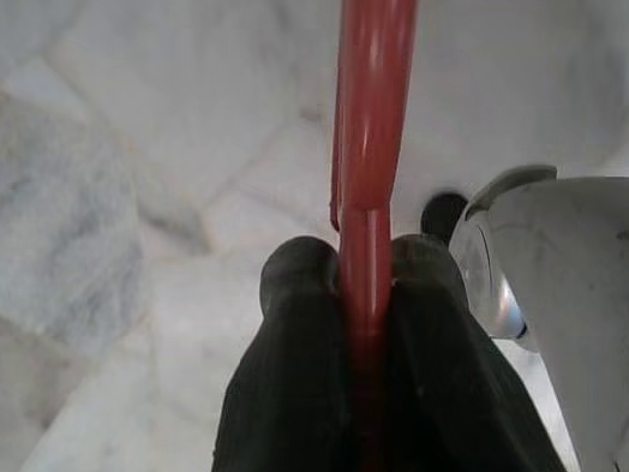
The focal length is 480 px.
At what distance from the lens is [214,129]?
0.628 meters

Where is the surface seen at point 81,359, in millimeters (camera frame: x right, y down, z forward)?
(-344, 183, 713)

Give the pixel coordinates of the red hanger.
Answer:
(370, 191)

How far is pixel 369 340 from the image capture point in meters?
0.070

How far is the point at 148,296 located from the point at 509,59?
0.558m

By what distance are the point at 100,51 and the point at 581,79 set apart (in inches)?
23.42

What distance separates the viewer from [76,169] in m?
0.669

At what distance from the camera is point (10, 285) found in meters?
0.711

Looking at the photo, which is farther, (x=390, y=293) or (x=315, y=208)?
(x=315, y=208)

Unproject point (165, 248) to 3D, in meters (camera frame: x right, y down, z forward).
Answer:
(-0.204, 0.017, 0.668)

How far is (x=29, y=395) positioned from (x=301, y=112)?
592mm

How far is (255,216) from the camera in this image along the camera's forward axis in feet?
2.109

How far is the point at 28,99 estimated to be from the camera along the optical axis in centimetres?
65.8

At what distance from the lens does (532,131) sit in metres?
0.573

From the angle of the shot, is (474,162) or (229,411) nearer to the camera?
(229,411)

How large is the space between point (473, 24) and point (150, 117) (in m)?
0.417

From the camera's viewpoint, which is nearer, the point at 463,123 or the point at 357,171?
the point at 357,171

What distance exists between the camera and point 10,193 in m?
0.689
